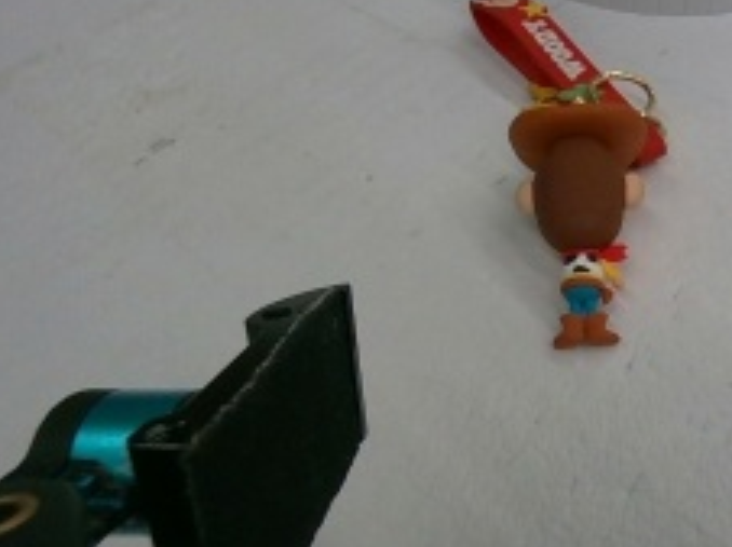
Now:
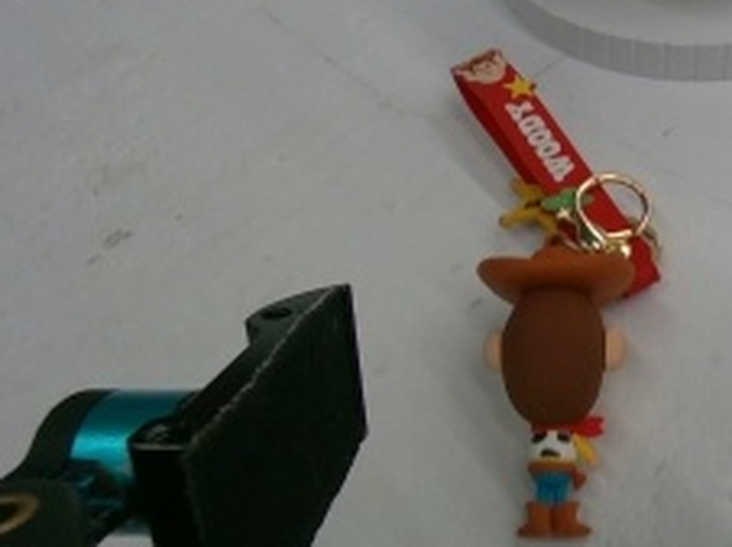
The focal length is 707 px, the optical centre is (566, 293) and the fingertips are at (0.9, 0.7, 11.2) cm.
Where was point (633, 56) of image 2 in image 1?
out of view
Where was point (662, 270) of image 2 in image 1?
[668, 147]
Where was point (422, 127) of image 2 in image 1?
[442, 53]
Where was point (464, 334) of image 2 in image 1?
[493, 203]
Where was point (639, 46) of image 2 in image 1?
out of view
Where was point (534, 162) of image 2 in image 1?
[549, 66]
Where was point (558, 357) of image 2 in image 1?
[585, 194]
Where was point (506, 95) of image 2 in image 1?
[522, 15]
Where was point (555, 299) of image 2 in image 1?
[580, 146]
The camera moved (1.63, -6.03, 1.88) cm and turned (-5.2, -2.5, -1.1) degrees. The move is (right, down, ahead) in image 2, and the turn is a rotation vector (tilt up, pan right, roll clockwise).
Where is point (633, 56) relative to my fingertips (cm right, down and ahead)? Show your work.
Same point in image 1: out of view, so can't triangulate
Depth by eye ≈ 24.7 cm
Right of the camera = (x - centre x) × depth / focal length = (633 - 566) × 24.7 / 707 = 2.3 cm
Down from the camera = (y - centre y) × depth / focal length = (56 - 293) × 24.7 / 707 = -8.3 cm
From the fingertips = (right, down, depth) - fingertips = (2.3, -8.3, 24.7) - (0.9, 0.7, 11.2) = (1.4, -9.0, 13.5) cm
Would closing now pinch that exact spot? no
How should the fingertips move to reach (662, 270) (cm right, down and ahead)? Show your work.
Same point in image 1: (668, 147)
Lens distortion: small
Corrected for the turn = (668, 147) rotated by (5.2, 2.5, 1.1) degrees = (706, 80)
Shift in y = 80 - 270 = -190 px
Pixels from centre = 80 - 293 = -213 px
Depth = (focal length × move down - pixels from centre × move ahead) / shift = (707 × (-6.03) - (-213) × 1.88) / (-190) = (-4263.21 - (-400.44)) / (-190) = -3862.77 / (-190) = 20.3 cm
Right of the camera = (x - centre x) × depth / focal length = (662 - 566) × 20.3 / 707 = 2.8 cm
Down from the camera = (y - centre y) × depth / focal length = (270 - 293) × 20.3 / 707 = -0.7 cm
From the fingertips = (right, down, depth) - fingertips = (2.8, -0.7, 20.3) - (0.9, 0.7, 11.2) = (1.9, -1.4, 9.1) cm
Would closing now pinch that exact spot? no
